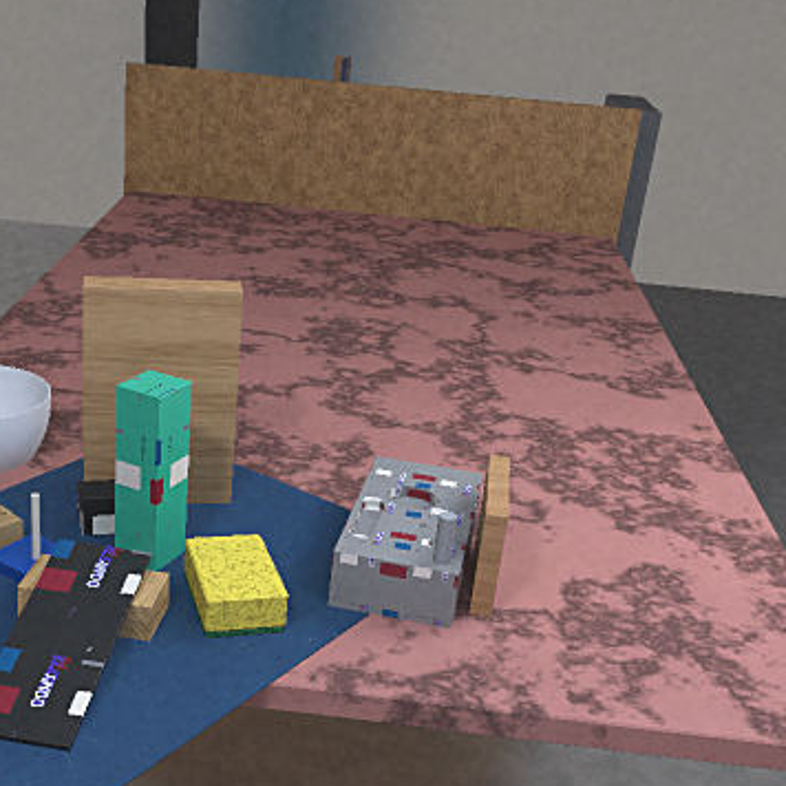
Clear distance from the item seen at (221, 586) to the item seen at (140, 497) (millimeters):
24 millimetres
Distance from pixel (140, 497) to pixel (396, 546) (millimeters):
241 millimetres
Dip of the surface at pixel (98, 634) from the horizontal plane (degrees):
12 degrees
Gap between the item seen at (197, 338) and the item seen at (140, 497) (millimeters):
75 millimetres
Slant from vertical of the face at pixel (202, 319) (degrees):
0 degrees
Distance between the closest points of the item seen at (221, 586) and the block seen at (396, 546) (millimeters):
51 millimetres
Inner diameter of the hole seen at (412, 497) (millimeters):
51 millimetres
